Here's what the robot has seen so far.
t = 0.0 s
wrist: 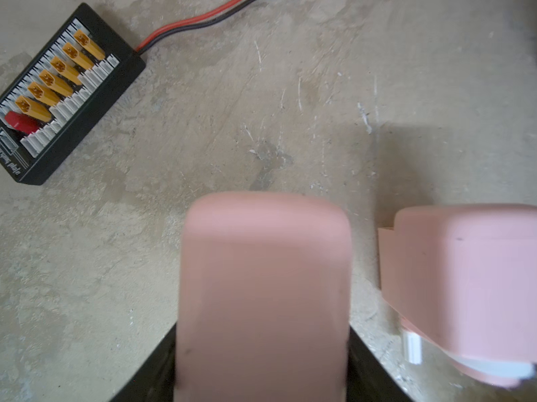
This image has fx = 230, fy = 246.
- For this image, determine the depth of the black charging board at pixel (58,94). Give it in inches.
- 7.5 inches
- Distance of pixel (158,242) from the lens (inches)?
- 7.5 inches
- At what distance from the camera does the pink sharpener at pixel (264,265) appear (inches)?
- 2.4 inches
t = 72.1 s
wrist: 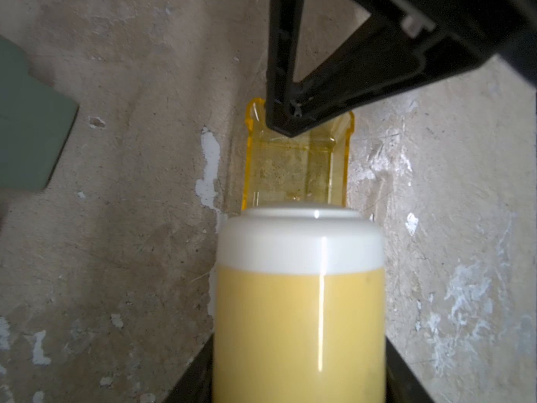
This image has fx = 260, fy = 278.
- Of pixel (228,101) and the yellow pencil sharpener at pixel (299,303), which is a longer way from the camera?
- pixel (228,101)
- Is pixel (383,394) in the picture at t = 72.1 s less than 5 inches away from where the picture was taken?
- yes
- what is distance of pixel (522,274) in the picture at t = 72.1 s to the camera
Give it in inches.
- 5.0 inches
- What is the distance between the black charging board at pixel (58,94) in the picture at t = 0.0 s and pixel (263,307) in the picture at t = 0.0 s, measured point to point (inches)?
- 9.9 inches
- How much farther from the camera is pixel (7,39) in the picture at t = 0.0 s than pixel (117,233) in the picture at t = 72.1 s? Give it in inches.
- 2.4 inches
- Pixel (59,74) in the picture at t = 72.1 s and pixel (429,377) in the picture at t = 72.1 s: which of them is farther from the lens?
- pixel (59,74) in the picture at t = 72.1 s
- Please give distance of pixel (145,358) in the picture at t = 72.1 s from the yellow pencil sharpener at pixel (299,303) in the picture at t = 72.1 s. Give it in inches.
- 4.6 inches
